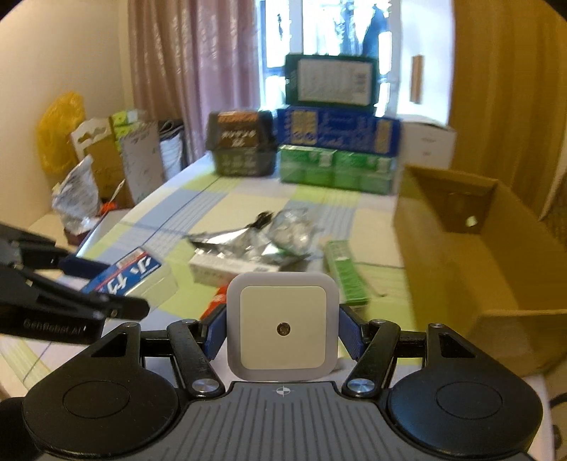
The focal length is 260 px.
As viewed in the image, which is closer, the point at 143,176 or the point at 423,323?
the point at 423,323

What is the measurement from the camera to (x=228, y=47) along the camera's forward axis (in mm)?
1249

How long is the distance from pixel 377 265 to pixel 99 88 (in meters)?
2.108

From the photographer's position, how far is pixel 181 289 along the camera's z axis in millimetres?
362

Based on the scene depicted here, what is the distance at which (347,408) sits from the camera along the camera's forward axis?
0.162ft

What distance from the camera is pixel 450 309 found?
20.5 cm

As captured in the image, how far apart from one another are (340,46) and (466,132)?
5.249 ft

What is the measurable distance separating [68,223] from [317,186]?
1088mm

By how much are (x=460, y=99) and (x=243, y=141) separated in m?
0.619

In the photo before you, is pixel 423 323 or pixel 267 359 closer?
pixel 267 359

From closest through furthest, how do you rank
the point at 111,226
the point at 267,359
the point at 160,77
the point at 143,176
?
the point at 267,359, the point at 111,226, the point at 143,176, the point at 160,77

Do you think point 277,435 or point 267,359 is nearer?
point 277,435

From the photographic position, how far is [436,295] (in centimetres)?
24.3

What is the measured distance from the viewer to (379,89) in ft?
1.493

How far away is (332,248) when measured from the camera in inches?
13.76

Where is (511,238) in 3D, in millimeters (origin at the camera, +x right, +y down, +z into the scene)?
(396, -12, 333)

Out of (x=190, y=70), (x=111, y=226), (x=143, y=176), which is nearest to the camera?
(x=111, y=226)

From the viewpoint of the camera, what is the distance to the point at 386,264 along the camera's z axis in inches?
15.72

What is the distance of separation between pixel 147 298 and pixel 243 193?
0.448 meters

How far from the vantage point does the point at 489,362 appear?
54 mm

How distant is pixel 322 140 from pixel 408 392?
57.5cm

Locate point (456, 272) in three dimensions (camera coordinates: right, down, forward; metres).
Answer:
(0.155, 0.024, 0.199)

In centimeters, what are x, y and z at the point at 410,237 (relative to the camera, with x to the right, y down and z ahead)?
(18.7, -1.2, 35.8)
